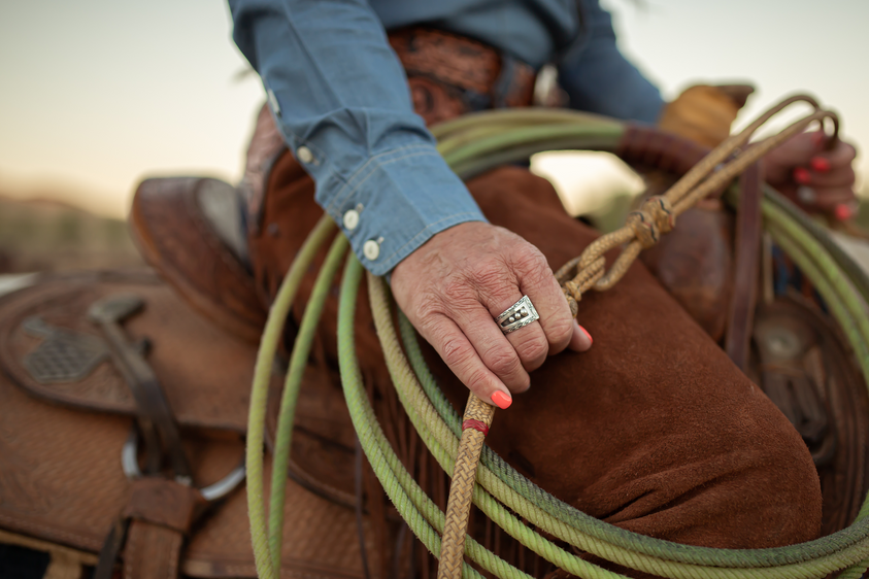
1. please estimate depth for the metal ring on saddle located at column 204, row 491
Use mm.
466 mm
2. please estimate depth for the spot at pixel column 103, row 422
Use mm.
511 mm
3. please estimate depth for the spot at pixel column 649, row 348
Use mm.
352 mm
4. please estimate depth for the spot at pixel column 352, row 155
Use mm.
378 mm
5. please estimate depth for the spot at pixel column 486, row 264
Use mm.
318 mm
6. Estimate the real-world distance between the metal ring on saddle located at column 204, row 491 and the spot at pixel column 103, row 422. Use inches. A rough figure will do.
5 in
